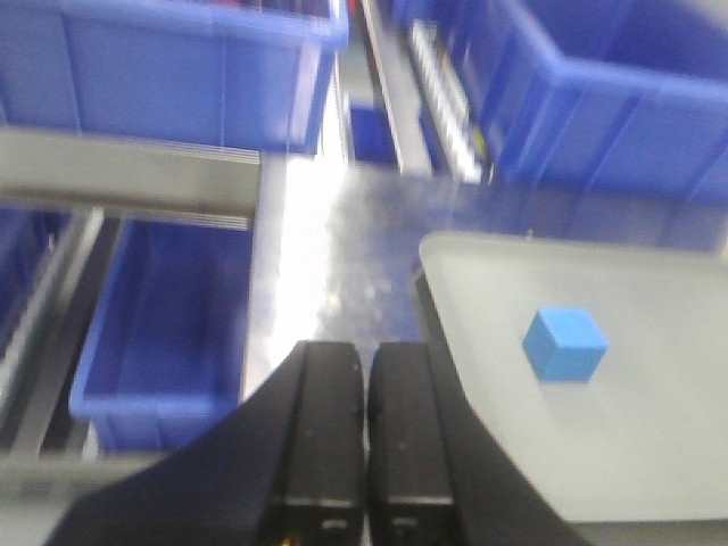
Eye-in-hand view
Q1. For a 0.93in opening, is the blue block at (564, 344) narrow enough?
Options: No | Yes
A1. No

